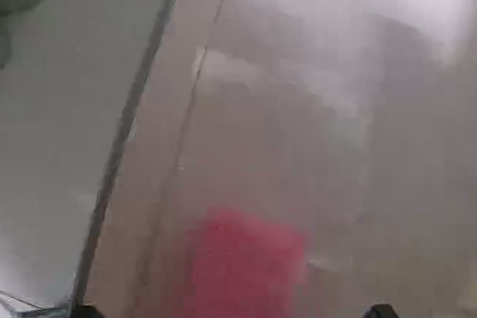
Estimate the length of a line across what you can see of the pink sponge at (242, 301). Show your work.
Actual size ≈ 4.5 cm
Endpoints: (186, 284), (285, 315)
Size in the image = √((285 - 186)² + (315 - 284)²) = 104 px
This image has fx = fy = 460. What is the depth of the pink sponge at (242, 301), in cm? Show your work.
Depth = focal length × actual size / size in the image = 460 × 4.5 / 104 = 19.9 cm
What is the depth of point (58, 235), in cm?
74.9
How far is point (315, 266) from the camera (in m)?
0.211
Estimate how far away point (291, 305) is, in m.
0.207
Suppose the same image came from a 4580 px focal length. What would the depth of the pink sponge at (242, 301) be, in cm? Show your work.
Depth = focal length × actual size / size in the image = 4580 × 4.5 / 104 = 198.2 cm
